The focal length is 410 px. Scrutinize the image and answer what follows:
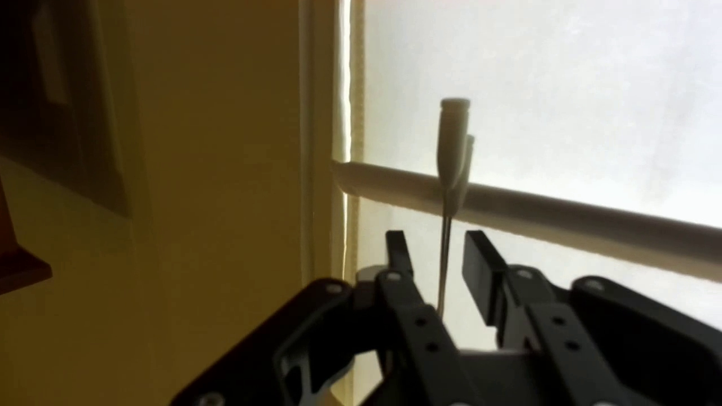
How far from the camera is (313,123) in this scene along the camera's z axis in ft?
0.654

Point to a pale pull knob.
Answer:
(452,140)

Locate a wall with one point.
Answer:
(225, 170)

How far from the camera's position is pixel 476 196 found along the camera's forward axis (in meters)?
0.165

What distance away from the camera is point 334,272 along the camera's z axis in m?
0.220

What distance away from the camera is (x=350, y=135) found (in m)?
0.198

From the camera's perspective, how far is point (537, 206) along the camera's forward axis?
152 millimetres

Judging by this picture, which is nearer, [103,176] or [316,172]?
[316,172]

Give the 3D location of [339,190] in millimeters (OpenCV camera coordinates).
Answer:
(-12, -7, 205)

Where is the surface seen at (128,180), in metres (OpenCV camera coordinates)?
(-0.191, -0.020, 0.338)

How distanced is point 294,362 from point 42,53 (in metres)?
0.432

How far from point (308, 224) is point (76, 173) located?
1.027 ft

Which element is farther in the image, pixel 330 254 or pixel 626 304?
pixel 330 254

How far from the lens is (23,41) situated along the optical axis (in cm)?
39.7

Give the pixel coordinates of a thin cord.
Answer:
[444,248]

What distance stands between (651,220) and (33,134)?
0.550 m

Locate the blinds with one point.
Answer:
(564, 112)

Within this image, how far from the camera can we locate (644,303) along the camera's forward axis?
111 millimetres

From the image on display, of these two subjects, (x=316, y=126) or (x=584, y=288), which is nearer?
(x=584, y=288)

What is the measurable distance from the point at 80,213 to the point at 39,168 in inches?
3.71

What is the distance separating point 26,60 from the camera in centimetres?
40.3
